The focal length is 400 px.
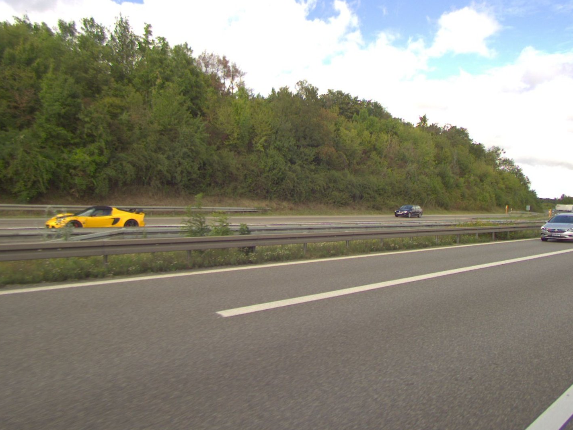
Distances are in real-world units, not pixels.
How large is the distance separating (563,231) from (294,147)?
101 ft

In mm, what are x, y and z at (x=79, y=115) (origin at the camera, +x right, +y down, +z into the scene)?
(-15266, -7060, 29233)

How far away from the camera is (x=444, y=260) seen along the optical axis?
38.4 feet

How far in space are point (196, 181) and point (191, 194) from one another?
1.34 meters

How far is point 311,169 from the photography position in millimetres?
51111

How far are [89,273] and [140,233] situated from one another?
4.46m

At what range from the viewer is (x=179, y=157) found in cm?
3576

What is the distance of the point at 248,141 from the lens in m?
47.1

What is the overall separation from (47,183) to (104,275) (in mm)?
22831

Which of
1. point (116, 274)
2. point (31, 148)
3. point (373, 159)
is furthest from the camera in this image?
point (373, 159)

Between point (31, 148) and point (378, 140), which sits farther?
point (378, 140)

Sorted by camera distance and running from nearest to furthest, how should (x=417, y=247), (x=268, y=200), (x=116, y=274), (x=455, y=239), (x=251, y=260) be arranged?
(x=116, y=274)
(x=251, y=260)
(x=417, y=247)
(x=455, y=239)
(x=268, y=200)

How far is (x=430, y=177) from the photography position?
77396 millimetres

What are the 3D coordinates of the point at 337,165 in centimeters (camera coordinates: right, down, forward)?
(727, -668, 5624)

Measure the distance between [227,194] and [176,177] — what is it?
19.0 feet

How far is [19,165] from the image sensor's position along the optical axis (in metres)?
25.0

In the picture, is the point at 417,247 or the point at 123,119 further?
the point at 123,119

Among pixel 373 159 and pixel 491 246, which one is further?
pixel 373 159

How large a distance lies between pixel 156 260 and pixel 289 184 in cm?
3435

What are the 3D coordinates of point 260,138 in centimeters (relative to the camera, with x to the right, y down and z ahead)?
(-306, -861, 4646)

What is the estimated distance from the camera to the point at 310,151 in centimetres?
4969

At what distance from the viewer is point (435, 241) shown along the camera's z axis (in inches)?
688

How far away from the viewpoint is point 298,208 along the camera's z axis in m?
44.3
